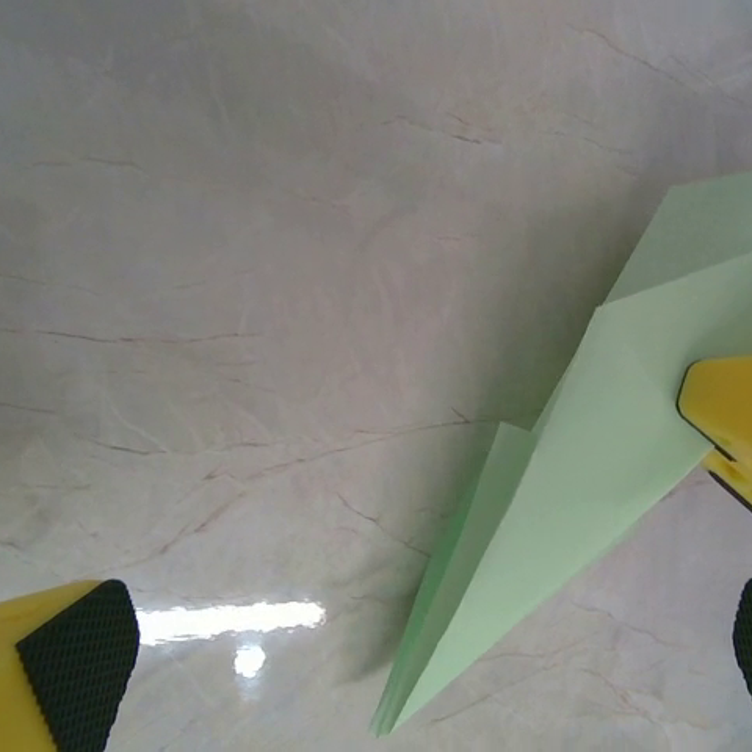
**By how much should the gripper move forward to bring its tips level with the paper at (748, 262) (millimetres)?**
98 millimetres

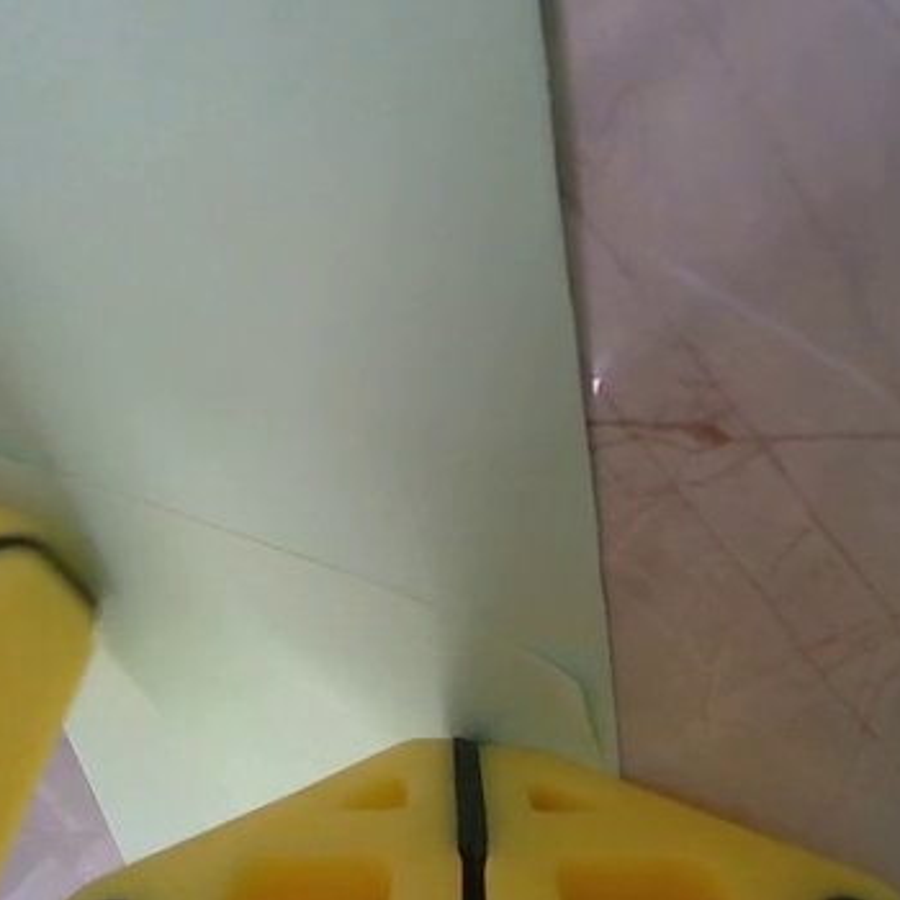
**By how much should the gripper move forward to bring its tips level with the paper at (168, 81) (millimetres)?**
7 millimetres

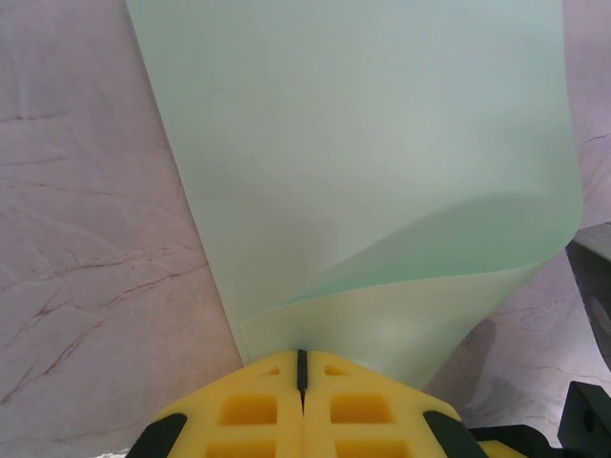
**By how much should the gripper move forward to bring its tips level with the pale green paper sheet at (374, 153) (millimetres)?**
15 millimetres

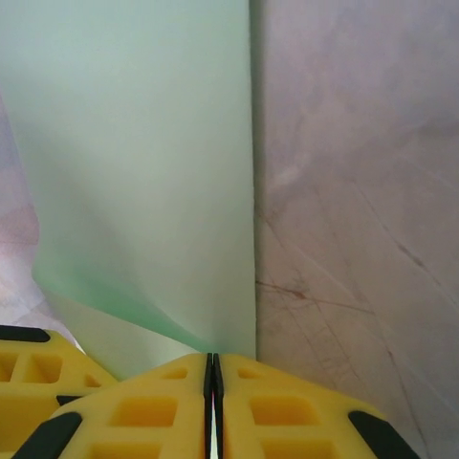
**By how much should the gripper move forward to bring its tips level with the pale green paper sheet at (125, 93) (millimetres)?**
20 millimetres

